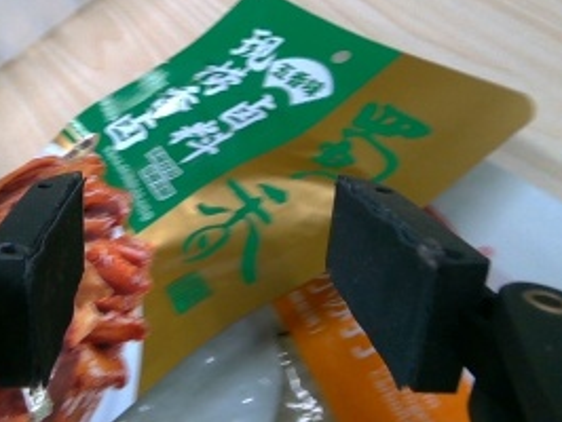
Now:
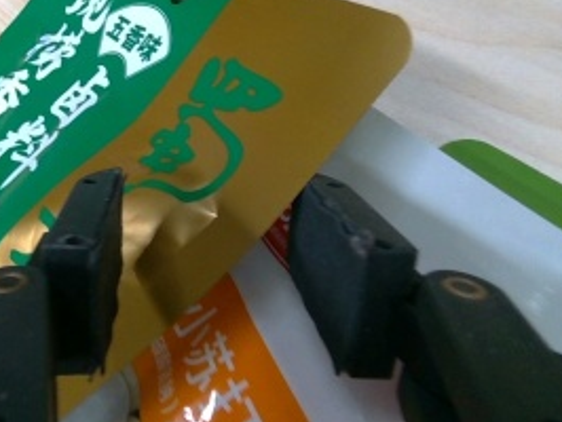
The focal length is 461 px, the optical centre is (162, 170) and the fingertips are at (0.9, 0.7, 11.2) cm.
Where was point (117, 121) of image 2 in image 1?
[286, 131]
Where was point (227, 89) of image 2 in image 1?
[384, 122]
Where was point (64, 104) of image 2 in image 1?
[233, 115]
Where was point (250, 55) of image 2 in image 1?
[404, 104]
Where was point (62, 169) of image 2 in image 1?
[240, 156]
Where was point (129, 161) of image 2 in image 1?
[301, 158]
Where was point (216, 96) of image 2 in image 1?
[375, 125]
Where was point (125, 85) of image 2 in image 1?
[292, 109]
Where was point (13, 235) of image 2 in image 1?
[202, 192]
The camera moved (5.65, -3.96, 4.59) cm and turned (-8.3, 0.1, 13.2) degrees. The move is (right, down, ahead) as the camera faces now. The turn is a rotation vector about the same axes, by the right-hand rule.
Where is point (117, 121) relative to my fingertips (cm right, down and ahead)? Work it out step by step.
Match in image 1: (286, 131)
Lens distortion: small
Without the rotation = (286, 131) rotated by (8.3, -0.1, -13.2) degrees = (268, 35)
Shift in x = 268 - 117 = 151 px
Pixels from centre = 268 - 162 = 106 px
Depth = (focal length · move right - pixels from centre · move ahead) / shift = (461 · 5.65 - 106 · 4.59) / 151 = (2604.65 - 486.54) / 151 = 2118.11 / 151 = 14.0 cm
Right of the camera = (x - centre x) · depth / focal length = (117 - 162) · 14.0 / 461 = -1.4 cm
Down from the camera = (y - centre y) · depth / focal length = (121 - 170) · 14.0 / 461 = -1.5 cm
Offset = (right, down, depth) - fingertips = (-1.4, -1.5, 14.0) - (0.9, 0.7, 11.2) = (-2.3, -2.2, 2.8) cm
Between the fingers? no
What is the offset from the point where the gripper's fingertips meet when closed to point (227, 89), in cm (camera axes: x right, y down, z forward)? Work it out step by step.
Match in image 1: (384, 122)
Lens distortion: small
Without the rotation = (384, 122) rotated by (8.3, -0.1, -13.2) degrees = (365, 2)
Shift in x = 365 - 227 = 138 px
Pixels from centre = 365 - 162 = 203 px
Depth = (focal length · move right - pixels from centre · move ahead) / shift = (461 · 5.65 - 203 · 4.59) / 138 = (2604.65 - 931.77) / 138 = 1672.88 / 138 = 12.1 cm
Right of the camera = (x - centre x) · depth / focal length = (227 - 162) · 12.1 / 461 = 1.7 cm
Down from the camera = (y - centre y) · depth / focal length = (89 - 170) · 12.1 / 461 = -2.1 cm
Offset = (right, down, depth) - fingertips = (1.7, -2.1, 12.1) - (0.9, 0.7, 11.2) = (0.8, -2.8, 0.9) cm
Between the fingers? no
